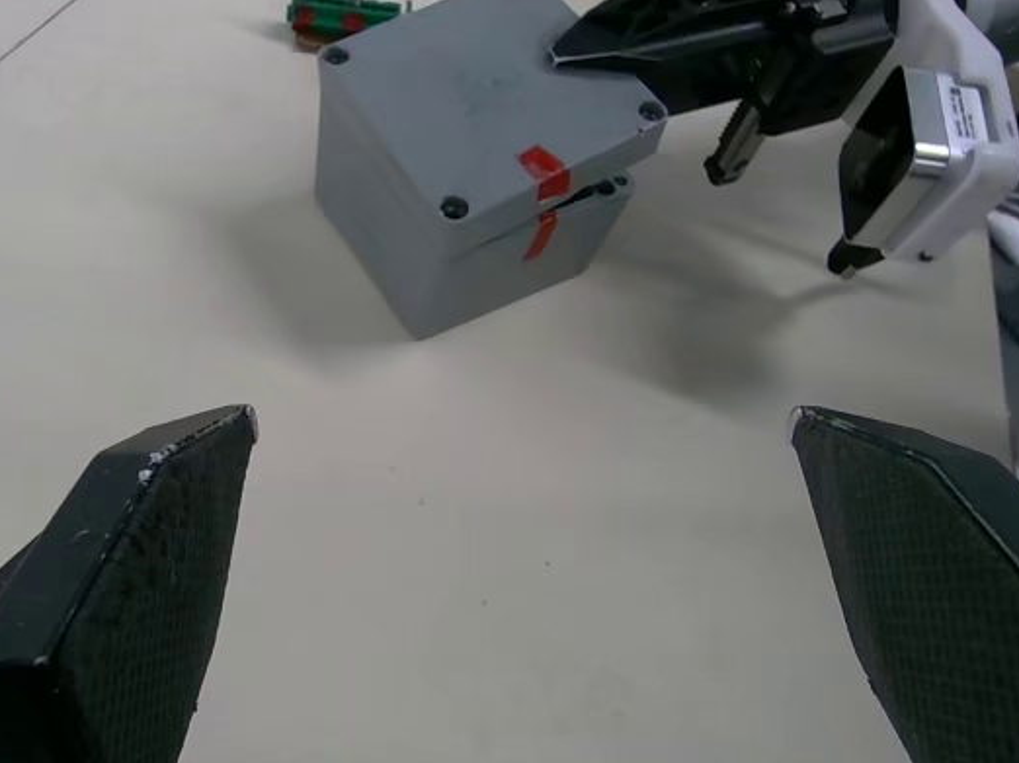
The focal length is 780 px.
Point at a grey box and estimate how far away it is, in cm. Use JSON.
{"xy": [455, 139], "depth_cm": 21.3}
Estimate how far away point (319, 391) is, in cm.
23.0
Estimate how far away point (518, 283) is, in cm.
25.3
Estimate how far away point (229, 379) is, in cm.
22.6
